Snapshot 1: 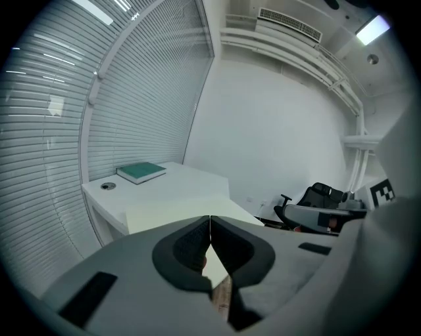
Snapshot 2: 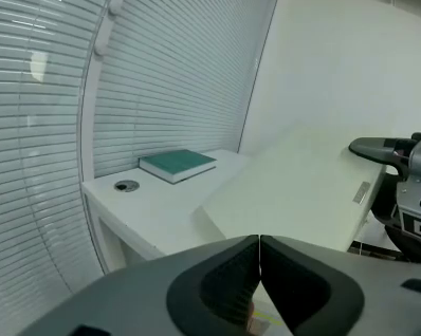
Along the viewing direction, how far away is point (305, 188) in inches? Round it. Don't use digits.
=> eight inches
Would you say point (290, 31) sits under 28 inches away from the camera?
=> nope
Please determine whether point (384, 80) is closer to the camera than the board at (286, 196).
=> nope
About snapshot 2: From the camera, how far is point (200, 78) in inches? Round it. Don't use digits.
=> twenty-seven inches
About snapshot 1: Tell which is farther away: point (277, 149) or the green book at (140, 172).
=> point (277, 149)
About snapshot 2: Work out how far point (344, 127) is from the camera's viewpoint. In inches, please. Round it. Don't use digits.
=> thirty-seven inches
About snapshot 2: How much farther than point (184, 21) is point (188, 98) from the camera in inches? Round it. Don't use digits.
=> eight inches
